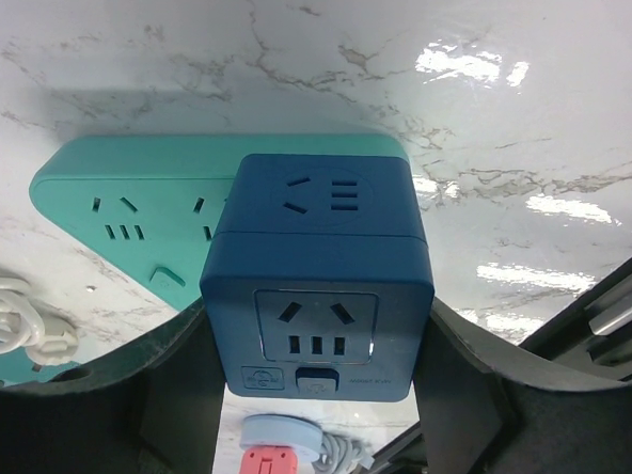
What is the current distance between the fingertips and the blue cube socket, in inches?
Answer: 1.9 inches
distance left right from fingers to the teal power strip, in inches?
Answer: Left 2.7 inches
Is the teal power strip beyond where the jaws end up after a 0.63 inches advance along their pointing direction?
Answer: Yep
